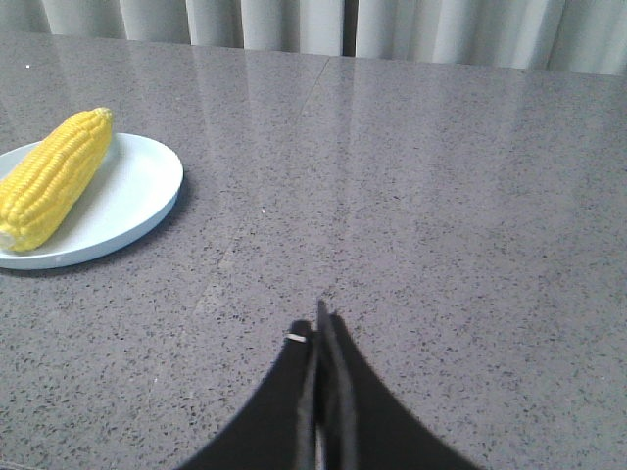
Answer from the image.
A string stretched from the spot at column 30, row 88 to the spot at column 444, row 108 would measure 51.5 centimetres.
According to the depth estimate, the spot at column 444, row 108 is 57.5 centimetres from the camera.
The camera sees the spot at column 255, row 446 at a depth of 6.6 centimetres.
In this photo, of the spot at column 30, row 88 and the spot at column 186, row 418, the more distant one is the spot at column 30, row 88.
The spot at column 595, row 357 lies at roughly 29.2 centimetres from the camera.
